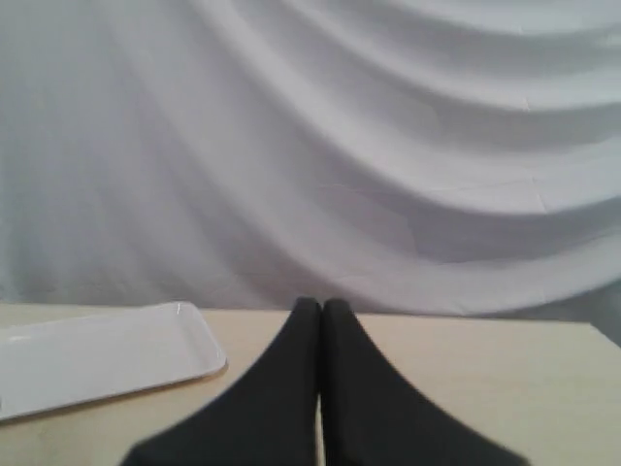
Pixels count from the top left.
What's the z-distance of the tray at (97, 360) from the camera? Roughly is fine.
23 inches
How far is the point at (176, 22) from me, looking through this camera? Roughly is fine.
45 inches
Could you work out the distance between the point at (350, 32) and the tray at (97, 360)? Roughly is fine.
37 inches
